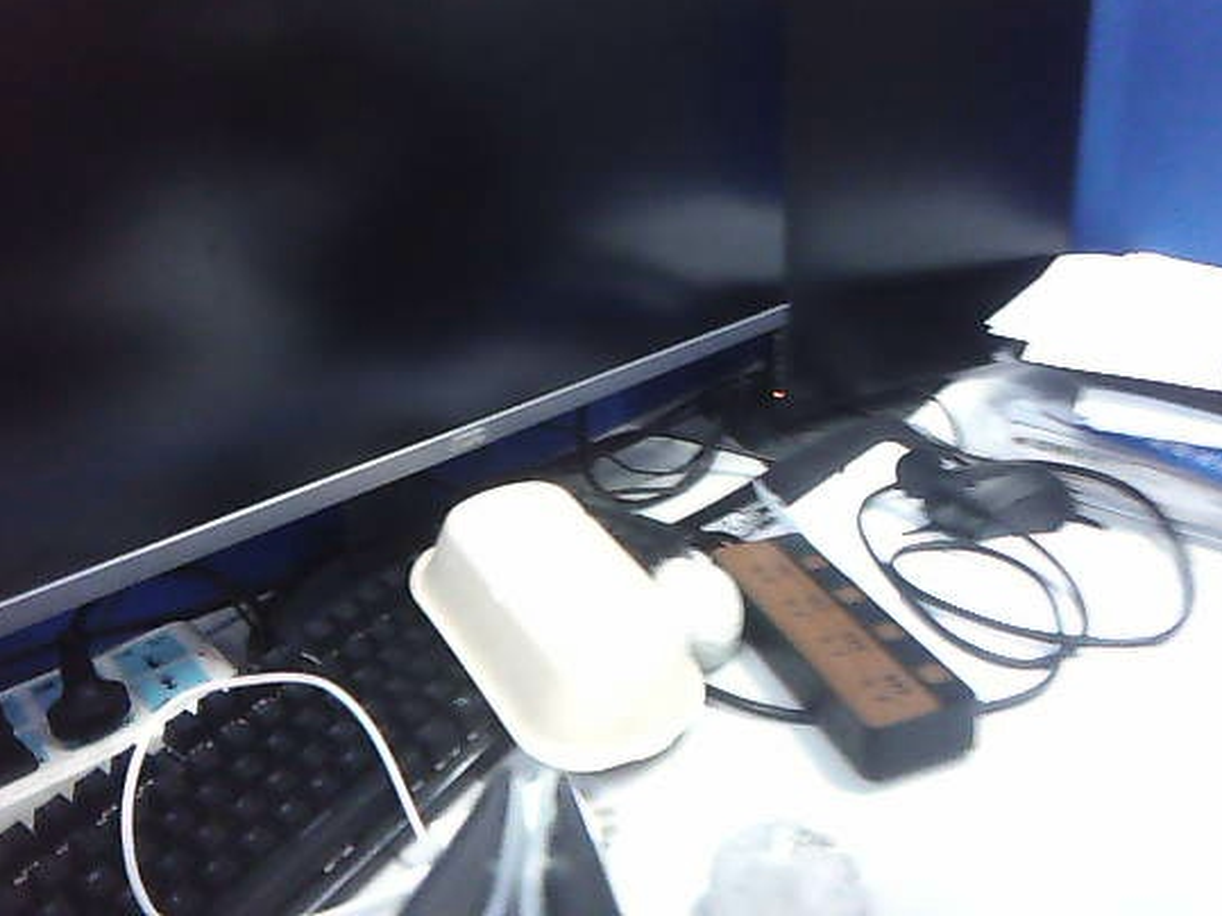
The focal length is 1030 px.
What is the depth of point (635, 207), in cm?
66.3
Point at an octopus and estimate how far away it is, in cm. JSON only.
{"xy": [785, 876], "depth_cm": 41.0}
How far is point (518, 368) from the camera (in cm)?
62.8
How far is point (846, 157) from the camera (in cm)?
77.8
